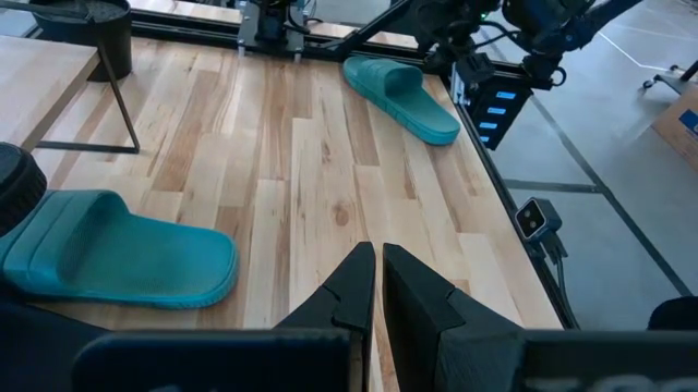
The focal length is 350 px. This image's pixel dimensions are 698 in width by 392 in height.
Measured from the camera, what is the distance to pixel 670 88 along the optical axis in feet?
10.056

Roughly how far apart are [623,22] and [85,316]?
510.9cm

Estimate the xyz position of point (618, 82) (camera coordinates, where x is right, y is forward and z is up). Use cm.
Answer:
(227.5, 297.4, 99.8)

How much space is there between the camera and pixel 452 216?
50.7 centimetres

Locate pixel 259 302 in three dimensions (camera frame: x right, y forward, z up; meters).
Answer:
(-0.099, 0.378, -0.110)

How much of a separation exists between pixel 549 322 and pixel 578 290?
1.245m

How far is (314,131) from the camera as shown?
0.575m

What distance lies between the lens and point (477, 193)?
0.548m

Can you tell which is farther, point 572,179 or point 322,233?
point 572,179

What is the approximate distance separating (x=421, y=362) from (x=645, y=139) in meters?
3.096

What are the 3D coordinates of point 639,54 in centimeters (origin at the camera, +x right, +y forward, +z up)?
(275.6, 334.3, 138.3)

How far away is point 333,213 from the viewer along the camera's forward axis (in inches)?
18.57

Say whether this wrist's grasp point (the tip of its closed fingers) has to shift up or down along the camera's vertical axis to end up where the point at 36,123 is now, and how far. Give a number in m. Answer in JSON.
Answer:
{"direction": "up", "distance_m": 0.079}

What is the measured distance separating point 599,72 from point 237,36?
11.226ft

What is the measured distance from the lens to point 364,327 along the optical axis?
6.0 centimetres

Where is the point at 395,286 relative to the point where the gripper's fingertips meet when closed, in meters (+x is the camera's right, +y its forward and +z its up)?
(0.000, -0.025, -0.002)

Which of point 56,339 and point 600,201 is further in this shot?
point 600,201

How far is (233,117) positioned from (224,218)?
201mm

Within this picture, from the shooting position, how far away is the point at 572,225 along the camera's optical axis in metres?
1.686

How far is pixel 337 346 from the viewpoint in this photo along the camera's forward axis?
0.034m

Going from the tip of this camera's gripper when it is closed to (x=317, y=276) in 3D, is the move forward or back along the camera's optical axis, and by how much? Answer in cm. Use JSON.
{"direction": "forward", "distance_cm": 30.0}

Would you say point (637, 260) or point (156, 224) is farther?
point (637, 260)

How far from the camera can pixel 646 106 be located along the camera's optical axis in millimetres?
2755

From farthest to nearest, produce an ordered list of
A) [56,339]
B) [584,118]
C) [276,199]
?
[584,118] > [276,199] > [56,339]

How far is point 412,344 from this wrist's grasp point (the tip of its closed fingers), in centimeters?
3.8

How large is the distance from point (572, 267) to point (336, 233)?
1.459 metres

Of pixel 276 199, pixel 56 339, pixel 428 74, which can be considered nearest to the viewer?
pixel 56 339
